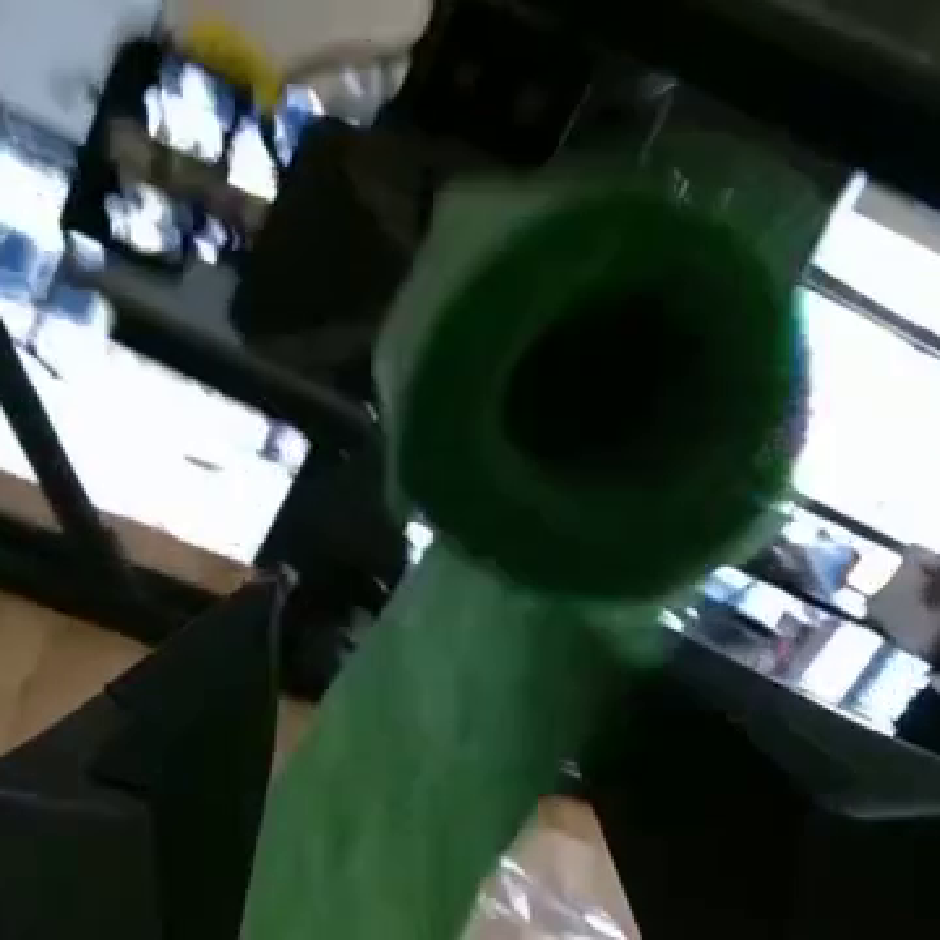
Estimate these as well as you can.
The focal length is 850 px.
How far must the end effector travel sideways and vertically to aim directly at the strip near (408, 706), in cm?
Answer: Left: 0.3 centimeters, then down: 0.2 centimeters
